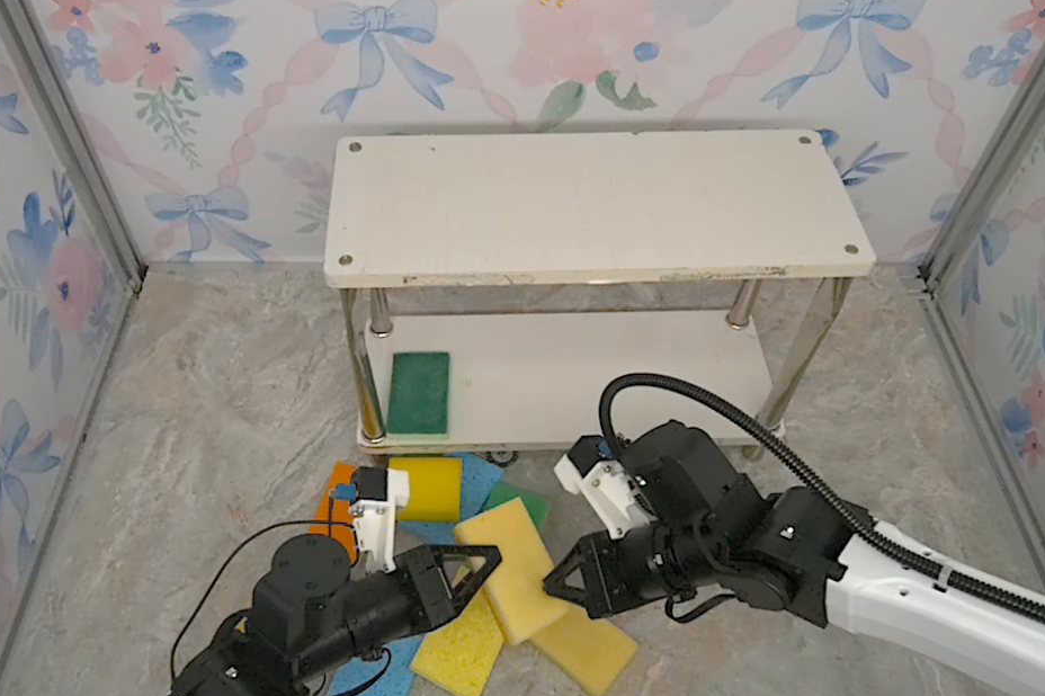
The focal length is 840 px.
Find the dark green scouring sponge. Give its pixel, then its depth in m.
(419, 385), 0.997 m
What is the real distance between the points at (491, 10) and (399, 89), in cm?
15.1
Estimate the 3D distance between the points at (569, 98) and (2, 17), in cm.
65.2
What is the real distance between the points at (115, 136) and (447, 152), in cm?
51.3
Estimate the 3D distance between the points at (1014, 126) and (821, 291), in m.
0.466
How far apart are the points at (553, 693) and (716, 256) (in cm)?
46.6
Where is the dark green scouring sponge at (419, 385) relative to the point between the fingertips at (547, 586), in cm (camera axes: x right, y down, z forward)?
-13.5, -17.3, 23.4
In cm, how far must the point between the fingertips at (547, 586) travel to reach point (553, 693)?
16.5
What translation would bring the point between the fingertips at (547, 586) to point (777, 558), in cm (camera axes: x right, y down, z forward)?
13.5, -7.6, -21.1
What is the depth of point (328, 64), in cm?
101.8
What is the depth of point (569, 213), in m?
0.798
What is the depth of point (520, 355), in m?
1.047
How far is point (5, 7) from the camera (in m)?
0.917
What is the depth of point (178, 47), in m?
0.997
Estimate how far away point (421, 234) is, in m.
0.776
